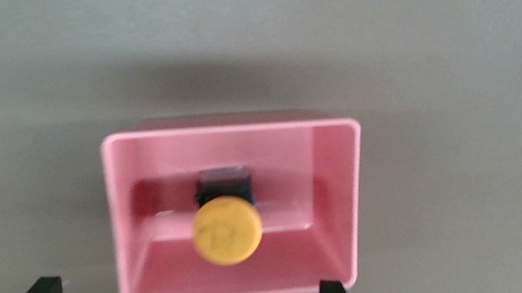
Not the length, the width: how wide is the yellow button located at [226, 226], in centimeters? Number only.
3.7
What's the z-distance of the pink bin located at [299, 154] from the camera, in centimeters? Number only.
31.9
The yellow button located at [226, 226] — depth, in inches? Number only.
9.4
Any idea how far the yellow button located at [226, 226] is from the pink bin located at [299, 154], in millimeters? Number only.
103
